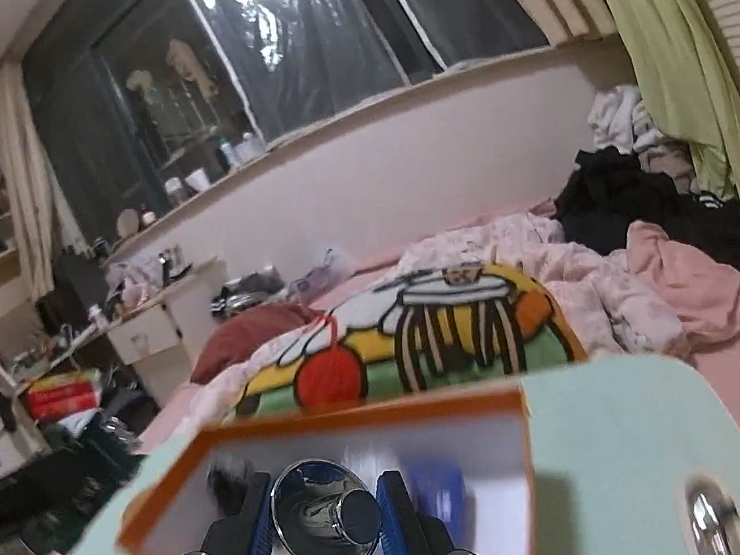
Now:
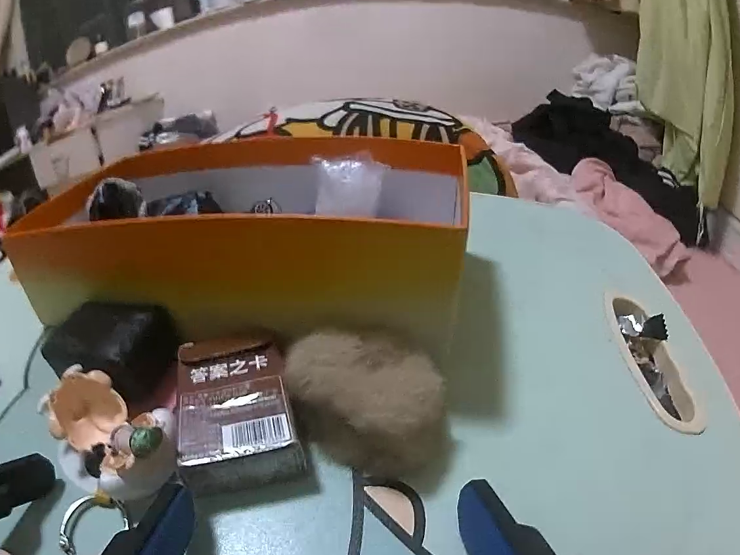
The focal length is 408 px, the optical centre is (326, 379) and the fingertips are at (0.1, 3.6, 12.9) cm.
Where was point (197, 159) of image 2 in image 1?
[281, 429]
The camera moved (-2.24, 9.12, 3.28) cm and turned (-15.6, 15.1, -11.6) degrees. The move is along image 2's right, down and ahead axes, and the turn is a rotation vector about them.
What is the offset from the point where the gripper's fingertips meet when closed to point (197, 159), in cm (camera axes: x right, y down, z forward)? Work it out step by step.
Match in image 1: (281, 429)
Lens distortion: too large to triangulate
Depth by eye ≈ 22.0 cm
Right of the camera ≈ -8.1 cm
Down from the camera ≈ -13.8 cm
Offset = (right, down, depth) - fingertips = (-8.1, -13.8, 22.0) - (0.1, 3.6, 12.9) = (-8.2, -17.4, 9.1) cm
Is that point where the fingertips would close? no
